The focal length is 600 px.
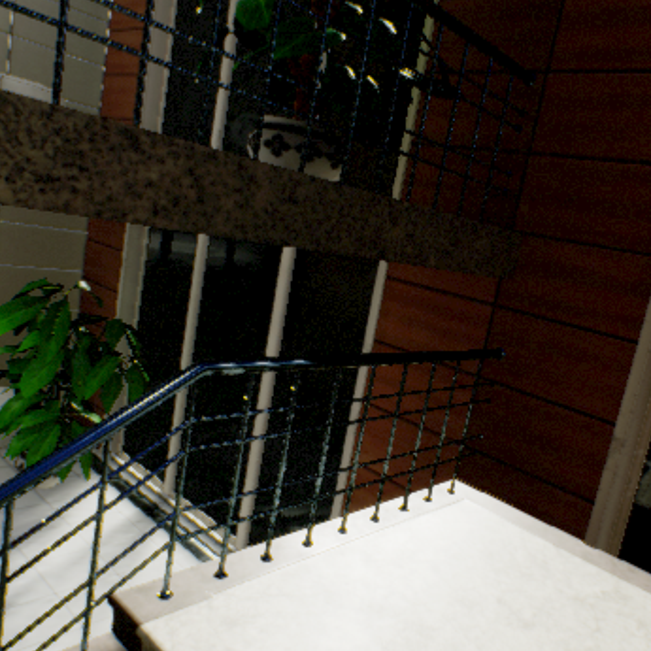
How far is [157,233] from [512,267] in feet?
15.8

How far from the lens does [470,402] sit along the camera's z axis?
149 inches

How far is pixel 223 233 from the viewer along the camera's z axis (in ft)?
7.60

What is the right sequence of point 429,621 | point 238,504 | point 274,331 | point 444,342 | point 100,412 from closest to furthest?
point 429,621 < point 444,342 < point 274,331 < point 238,504 < point 100,412

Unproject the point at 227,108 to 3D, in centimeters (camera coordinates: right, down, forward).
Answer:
(-93, -218, 643)

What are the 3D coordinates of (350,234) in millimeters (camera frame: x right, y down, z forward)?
(131, -402, 2749)

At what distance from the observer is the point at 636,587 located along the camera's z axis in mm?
2999

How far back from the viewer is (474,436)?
393cm

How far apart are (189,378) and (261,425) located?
3674mm

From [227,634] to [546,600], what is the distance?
59.9 inches

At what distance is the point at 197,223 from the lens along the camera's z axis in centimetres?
224

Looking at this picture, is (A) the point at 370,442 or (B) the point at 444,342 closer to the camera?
(B) the point at 444,342

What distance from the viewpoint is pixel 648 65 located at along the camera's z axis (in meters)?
3.24

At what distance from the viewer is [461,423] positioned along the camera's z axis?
13.5 feet

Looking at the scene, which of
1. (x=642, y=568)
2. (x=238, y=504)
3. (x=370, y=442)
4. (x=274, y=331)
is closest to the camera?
(x=642, y=568)

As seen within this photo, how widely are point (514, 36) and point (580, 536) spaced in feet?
10.5

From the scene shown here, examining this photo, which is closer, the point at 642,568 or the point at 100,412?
the point at 642,568

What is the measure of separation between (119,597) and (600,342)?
2.78 metres

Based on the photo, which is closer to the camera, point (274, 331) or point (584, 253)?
point (584, 253)

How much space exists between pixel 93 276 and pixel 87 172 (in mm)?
6558

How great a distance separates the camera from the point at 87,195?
1.97m

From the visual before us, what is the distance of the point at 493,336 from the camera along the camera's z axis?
393cm

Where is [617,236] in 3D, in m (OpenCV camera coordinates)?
(1.72, -0.52, 3.34)
